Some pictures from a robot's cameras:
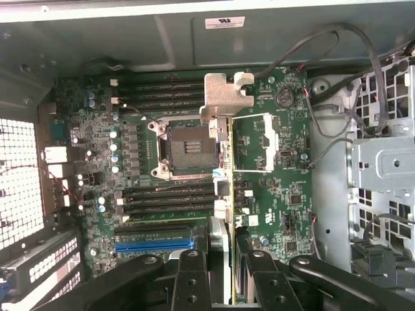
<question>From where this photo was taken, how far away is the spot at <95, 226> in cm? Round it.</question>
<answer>31 centimetres</answer>
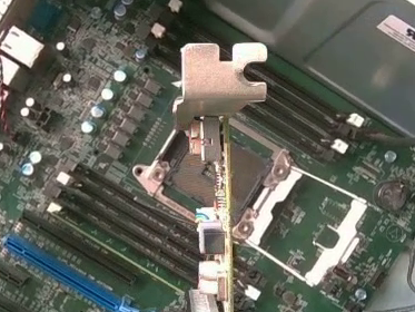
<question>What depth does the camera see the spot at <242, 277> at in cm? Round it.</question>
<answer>30 centimetres</answer>
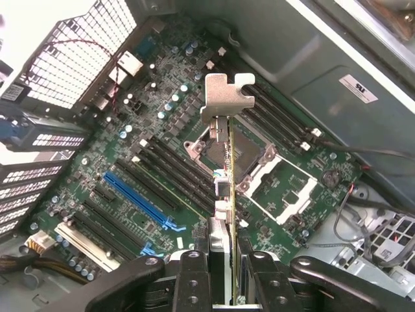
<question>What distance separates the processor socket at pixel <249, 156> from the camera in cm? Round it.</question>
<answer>31 centimetres</answer>
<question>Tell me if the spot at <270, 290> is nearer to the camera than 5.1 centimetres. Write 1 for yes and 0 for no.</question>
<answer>0</answer>
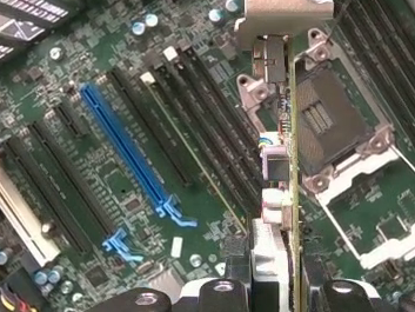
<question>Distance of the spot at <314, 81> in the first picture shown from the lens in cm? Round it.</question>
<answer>32 centimetres</answer>
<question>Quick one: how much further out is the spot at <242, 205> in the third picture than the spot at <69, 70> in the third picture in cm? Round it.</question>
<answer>9 centimetres</answer>
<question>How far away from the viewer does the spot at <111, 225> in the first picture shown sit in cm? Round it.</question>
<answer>31 centimetres</answer>
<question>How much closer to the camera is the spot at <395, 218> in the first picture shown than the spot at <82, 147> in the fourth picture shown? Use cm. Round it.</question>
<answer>6 centimetres</answer>
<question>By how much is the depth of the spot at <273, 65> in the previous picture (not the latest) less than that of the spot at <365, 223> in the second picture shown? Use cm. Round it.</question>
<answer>4 centimetres</answer>
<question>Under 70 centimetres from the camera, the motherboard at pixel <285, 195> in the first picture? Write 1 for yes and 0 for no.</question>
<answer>1</answer>
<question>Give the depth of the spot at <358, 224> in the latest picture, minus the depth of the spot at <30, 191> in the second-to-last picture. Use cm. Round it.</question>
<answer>4 centimetres</answer>
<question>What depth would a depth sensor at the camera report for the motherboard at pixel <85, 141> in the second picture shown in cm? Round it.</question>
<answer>30 centimetres</answer>
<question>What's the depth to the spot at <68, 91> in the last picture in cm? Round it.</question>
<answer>31 centimetres</answer>
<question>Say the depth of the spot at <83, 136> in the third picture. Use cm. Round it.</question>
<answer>29 centimetres</answer>
